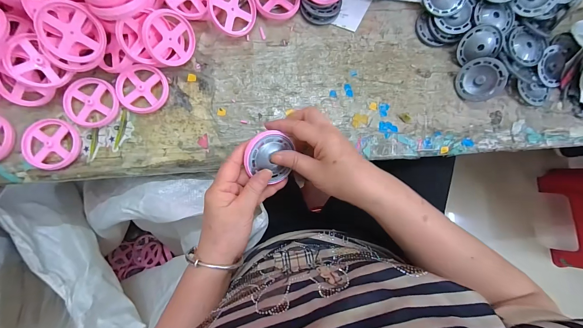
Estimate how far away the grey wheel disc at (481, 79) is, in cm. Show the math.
Opposite edges: (454, 79), (507, 79)
Actual span ~ 7.4 cm
Apparent span = 507 - 454 = 53 px
Focal length ~ 260 px
Depth = focal length * actual span / apparent span = 260 * 7.4 / 53 = 36.3 cm
